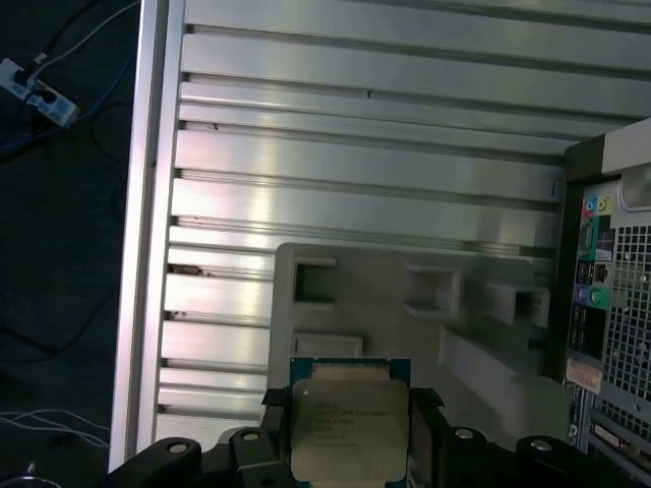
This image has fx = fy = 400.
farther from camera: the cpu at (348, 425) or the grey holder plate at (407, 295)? The grey holder plate
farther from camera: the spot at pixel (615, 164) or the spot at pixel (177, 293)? The spot at pixel (177, 293)
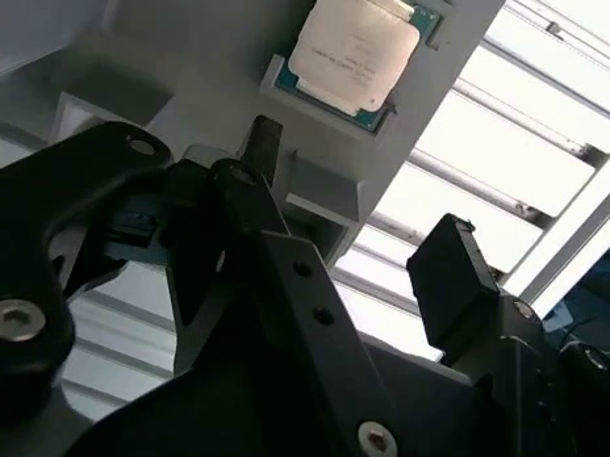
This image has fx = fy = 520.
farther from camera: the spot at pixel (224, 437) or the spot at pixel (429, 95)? The spot at pixel (429, 95)
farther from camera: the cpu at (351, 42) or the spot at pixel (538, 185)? The spot at pixel (538, 185)
